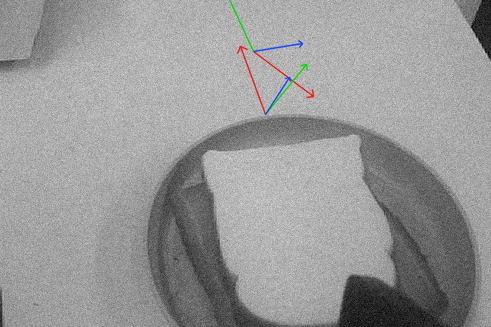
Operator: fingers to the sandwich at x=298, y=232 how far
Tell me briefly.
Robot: About 9.5 inches straight-line.
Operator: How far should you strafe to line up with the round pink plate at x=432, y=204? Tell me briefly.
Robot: For the round pink plate at x=432, y=204: 7.1 inches to the right.
